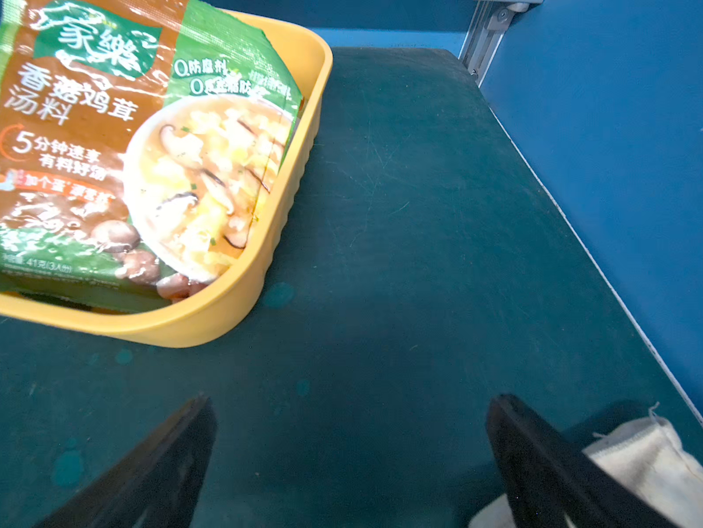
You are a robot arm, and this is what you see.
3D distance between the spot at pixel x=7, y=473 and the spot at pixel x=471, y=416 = 219 mm
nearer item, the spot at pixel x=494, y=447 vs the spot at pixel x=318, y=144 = the spot at pixel x=494, y=447
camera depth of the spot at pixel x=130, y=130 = 138 mm
